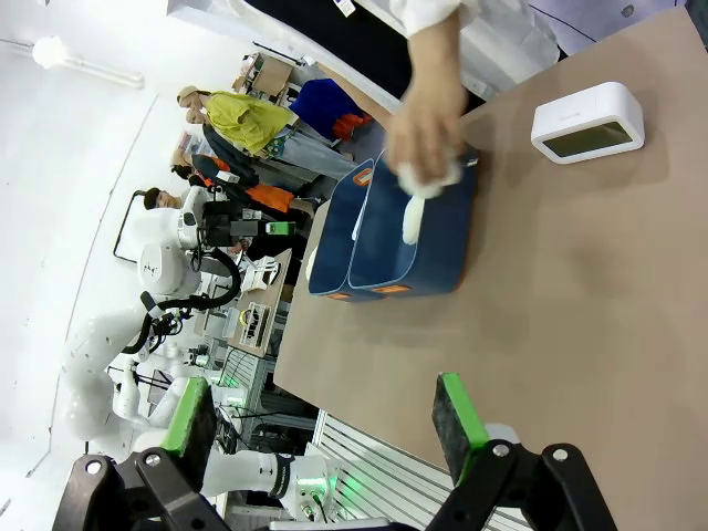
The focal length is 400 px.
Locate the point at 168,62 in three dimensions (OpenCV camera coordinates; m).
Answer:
(-2.140, -2.426, 3.816)

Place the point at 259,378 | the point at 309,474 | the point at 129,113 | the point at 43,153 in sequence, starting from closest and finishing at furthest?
the point at 309,474 → the point at 259,378 → the point at 43,153 → the point at 129,113

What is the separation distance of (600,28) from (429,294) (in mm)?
1663

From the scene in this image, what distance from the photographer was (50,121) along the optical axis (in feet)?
12.316

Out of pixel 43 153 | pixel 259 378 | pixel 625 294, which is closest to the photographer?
pixel 625 294

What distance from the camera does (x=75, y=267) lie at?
388.2 cm

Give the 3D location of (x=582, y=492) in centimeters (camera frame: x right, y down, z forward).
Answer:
(5.2, 5.0, 7.2)

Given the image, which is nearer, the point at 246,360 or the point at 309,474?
the point at 309,474

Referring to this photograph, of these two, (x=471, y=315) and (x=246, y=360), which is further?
(x=246, y=360)

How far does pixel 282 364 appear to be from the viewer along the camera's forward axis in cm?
119.5

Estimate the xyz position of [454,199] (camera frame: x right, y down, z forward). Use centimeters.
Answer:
(14.7, -10.9, 57.5)

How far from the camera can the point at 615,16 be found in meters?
1.241

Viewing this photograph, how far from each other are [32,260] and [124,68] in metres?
2.544

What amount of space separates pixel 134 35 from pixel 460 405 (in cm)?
488.7

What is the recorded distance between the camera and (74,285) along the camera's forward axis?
3840 mm

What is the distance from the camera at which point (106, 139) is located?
13.693 ft

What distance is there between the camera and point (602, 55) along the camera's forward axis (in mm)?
417

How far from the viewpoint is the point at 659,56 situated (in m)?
0.329

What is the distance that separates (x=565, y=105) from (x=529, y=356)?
291 millimetres

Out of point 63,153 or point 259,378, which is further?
point 63,153

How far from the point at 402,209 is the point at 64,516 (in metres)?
0.738

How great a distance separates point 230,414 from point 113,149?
3.943 metres

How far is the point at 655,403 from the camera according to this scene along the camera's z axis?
10.65 inches
